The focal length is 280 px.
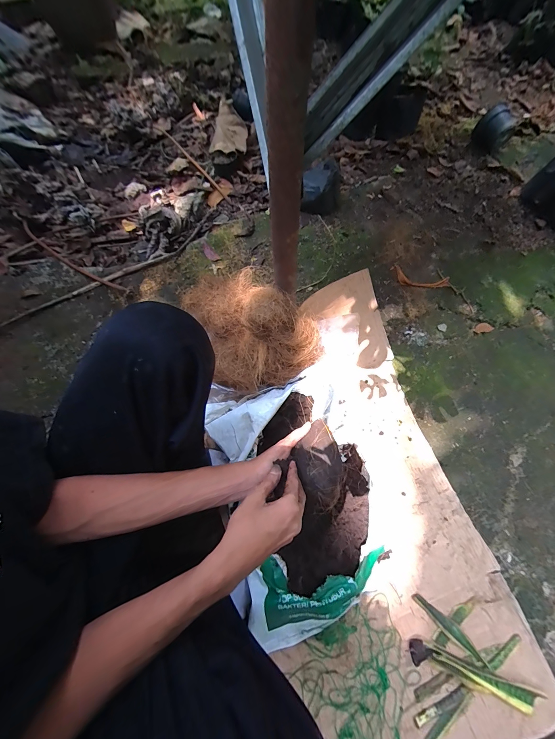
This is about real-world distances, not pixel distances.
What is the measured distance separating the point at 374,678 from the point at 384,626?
80 millimetres

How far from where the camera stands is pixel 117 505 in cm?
32.8

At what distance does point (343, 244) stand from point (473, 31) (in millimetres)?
1867

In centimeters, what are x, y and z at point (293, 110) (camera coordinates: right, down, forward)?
(1.8, -27.8, 30.0)

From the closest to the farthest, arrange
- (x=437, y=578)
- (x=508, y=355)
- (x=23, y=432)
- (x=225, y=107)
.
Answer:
(x=23, y=432)
(x=437, y=578)
(x=508, y=355)
(x=225, y=107)

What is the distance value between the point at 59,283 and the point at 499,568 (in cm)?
127.2

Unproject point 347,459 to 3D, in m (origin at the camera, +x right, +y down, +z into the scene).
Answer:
(0.156, 0.200, 0.624)

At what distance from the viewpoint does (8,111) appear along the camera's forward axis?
132.8cm

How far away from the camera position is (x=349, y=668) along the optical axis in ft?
1.650

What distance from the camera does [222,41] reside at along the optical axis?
1372 millimetres

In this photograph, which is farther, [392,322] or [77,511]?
[392,322]

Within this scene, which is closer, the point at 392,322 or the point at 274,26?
the point at 274,26

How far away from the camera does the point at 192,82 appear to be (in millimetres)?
1342

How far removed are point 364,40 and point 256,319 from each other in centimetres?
37.0

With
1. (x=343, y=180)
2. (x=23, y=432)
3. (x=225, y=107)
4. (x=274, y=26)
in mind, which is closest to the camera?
(x=274, y=26)

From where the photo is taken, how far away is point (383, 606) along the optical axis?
1.807 feet

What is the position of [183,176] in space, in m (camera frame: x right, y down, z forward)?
(-0.349, -0.719, 1.041)

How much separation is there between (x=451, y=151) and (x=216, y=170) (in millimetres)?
890

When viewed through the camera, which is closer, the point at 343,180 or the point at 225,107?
the point at 343,180

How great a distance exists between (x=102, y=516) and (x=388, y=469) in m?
0.568

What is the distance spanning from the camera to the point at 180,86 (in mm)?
1229

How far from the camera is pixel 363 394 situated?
715 mm

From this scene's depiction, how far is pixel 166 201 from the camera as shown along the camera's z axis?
0.902 meters
